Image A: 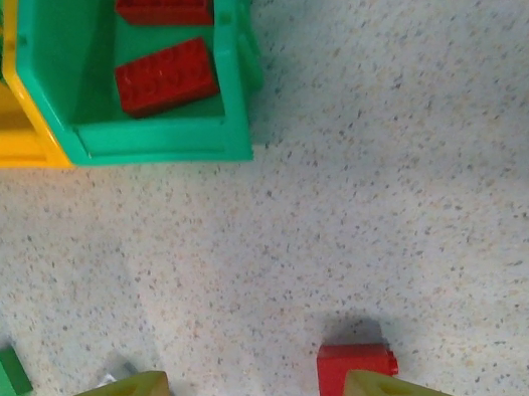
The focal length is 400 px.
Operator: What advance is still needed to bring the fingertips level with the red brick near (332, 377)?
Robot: approx. 9.3cm
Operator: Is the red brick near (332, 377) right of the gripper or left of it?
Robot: right
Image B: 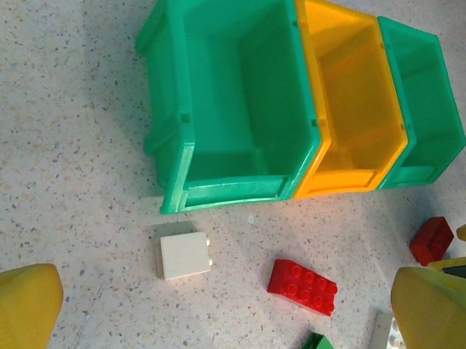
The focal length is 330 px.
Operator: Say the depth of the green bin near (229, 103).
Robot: approx. 32.5cm
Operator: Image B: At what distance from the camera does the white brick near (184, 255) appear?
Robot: approx. 25.6cm
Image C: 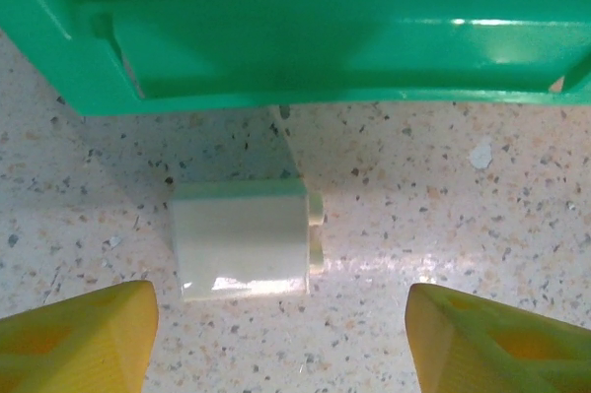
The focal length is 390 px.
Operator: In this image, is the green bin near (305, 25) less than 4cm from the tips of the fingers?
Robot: no
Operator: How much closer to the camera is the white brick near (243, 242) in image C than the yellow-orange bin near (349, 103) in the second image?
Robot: 26.5cm
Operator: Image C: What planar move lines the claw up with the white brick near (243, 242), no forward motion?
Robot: left 1.1cm; up 0.4cm
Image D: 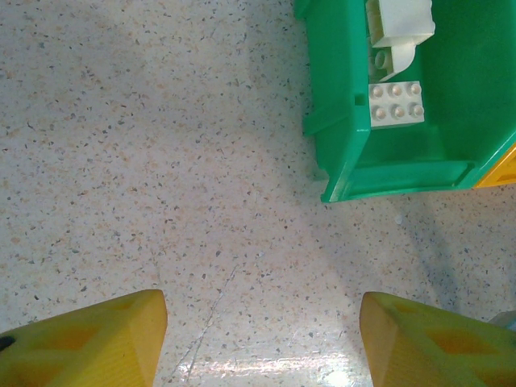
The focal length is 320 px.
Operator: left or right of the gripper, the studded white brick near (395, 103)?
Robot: right
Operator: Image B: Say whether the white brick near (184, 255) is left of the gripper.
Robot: yes
